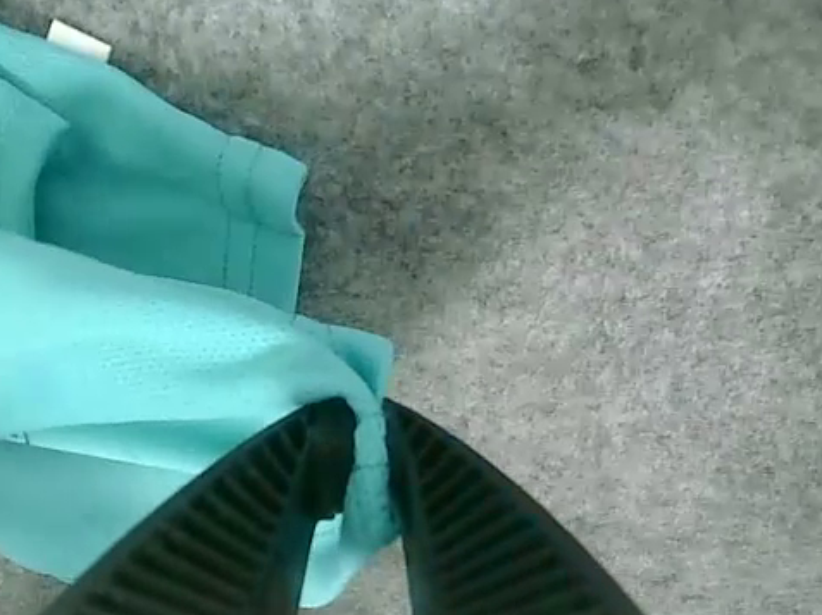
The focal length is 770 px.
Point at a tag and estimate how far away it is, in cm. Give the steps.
Location: (62, 33)
Edges: (49, 28), (108, 56)
Apparent size = √((108 - 49)² + (56 - 28)²) = 65 px
Actual size ≈ 1.4 cm
Distance = focal length × actual size / apparent size = 770 × 1.4 / 65 = 16.6 cm
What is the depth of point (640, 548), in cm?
22.7
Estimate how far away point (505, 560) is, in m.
0.094
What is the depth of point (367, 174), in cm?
18.7
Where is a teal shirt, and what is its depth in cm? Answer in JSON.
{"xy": [81, 193], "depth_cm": 17.4}
